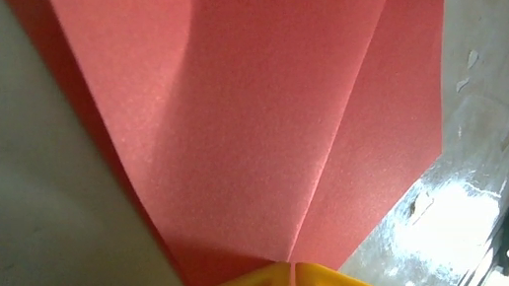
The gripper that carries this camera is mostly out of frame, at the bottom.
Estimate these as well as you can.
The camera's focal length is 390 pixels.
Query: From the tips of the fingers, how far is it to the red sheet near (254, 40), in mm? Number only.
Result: 58
